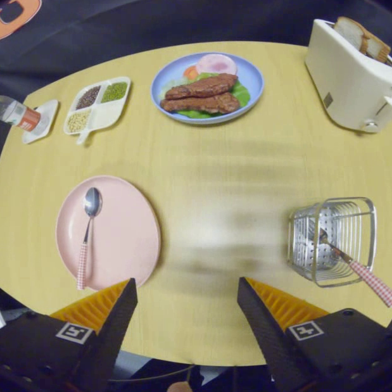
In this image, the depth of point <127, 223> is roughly 304mm.
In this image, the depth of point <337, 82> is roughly 198mm.
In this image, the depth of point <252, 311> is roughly 107mm.
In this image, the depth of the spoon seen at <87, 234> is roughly 299mm.
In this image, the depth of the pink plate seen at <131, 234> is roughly 299mm.
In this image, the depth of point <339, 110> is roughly 235mm.
